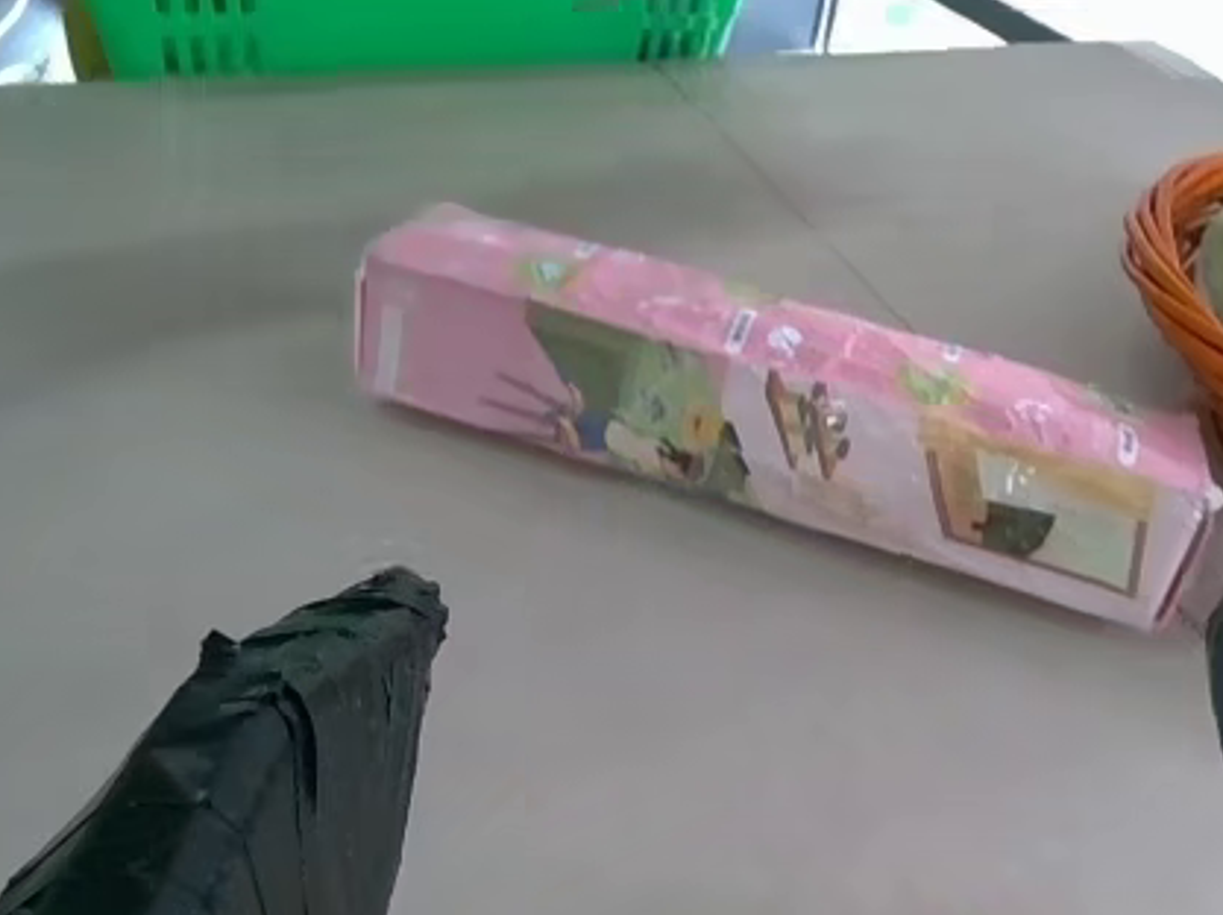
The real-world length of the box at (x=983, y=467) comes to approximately 10.4 inches.
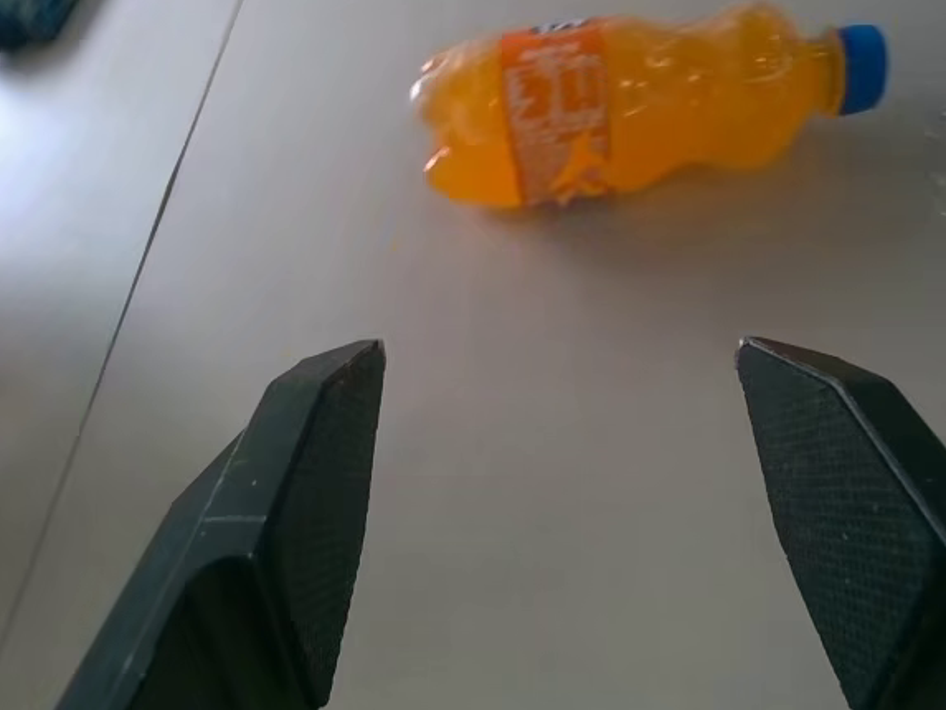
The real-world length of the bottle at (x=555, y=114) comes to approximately 5.3 inches.
